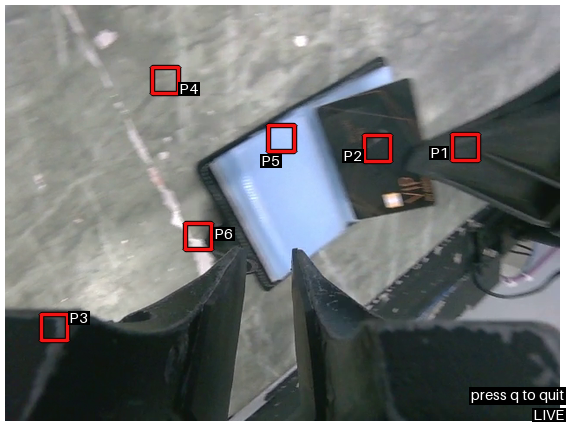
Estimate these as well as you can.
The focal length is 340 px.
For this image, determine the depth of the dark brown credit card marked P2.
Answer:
7.8 inches
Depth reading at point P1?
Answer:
7.1 inches
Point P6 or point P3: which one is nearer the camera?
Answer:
Point P3
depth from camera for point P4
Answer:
7.0 inches
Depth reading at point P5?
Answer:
8.3 inches
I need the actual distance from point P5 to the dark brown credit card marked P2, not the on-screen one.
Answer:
2.3 inches
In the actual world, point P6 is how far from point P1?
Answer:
6.3 inches
